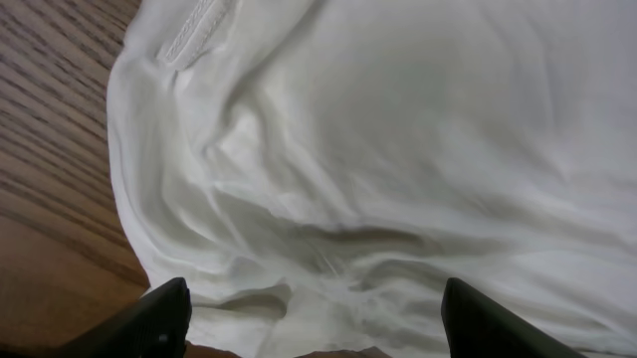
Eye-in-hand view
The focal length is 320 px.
[request] distance from camera to the spot at pixel (201, 238)? Answer in a sentence.
[reply] The spot at pixel (201, 238) has a depth from the camera of 16.1 centimeters.
[request] If I'm looking through this camera, how far away is the spot at pixel (587, 70)? Answer in a sentence.
[reply] From where the picture was taken, the spot at pixel (587, 70) is about 13.7 centimeters away.
[request] Tell me how far into the scene the spot at pixel (374, 336) sits, measured from the camera. Answer in a sentence.
[reply] From where the picture was taken, the spot at pixel (374, 336) is about 22.0 centimeters away.
[request] What distance is the spot at pixel (79, 199) from the camera at? Answer in a sentence.
[reply] Judging by eye, the spot at pixel (79, 199) is 14.9 centimeters from the camera.
[request] which is nearer, the spot at pixel (450, 144) or the spot at pixel (492, 230)
Answer in a sentence.
[reply] In the depth comparison of the spot at pixel (450, 144) and the spot at pixel (492, 230), the closer one is the spot at pixel (450, 144).
